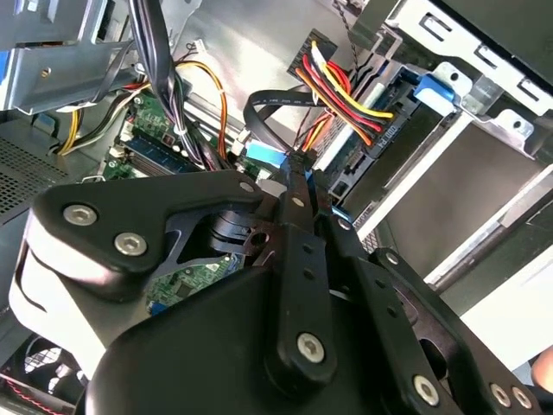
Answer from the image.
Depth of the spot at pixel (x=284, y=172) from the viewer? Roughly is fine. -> About 6 in.
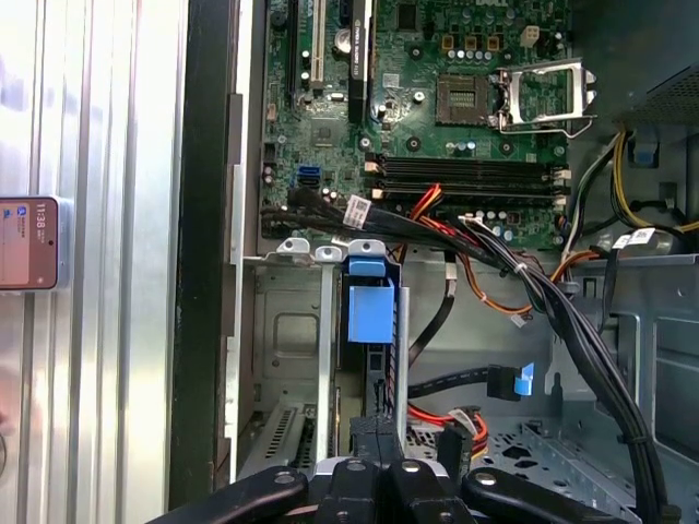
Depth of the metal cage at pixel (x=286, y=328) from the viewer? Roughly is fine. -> About 14 in.
